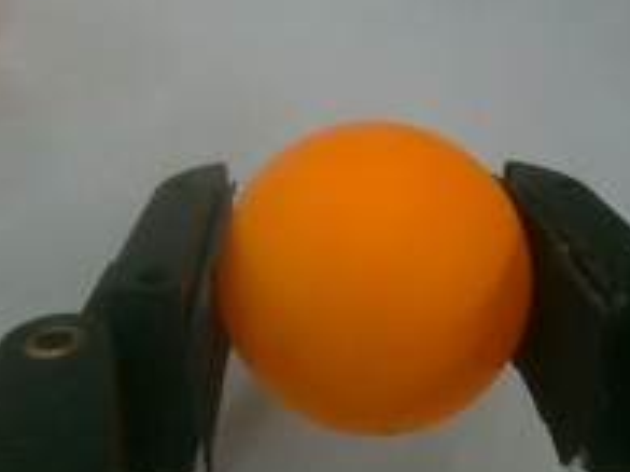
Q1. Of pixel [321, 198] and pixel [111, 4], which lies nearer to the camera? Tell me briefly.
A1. In the comparison between pixel [321, 198] and pixel [111, 4], the closer to the camera is pixel [321, 198].

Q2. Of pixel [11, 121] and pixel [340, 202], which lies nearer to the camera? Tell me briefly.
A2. In the comparison between pixel [11, 121] and pixel [340, 202], the closer to the camera is pixel [340, 202].

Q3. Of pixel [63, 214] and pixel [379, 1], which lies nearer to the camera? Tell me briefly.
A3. In the comparison between pixel [63, 214] and pixel [379, 1], the closer to the camera is pixel [63, 214].

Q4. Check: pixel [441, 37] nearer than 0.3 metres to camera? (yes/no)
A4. yes

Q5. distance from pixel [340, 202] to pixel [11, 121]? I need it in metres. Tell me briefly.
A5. Measured point to point, pixel [340, 202] and pixel [11, 121] are 0.106 metres apart.

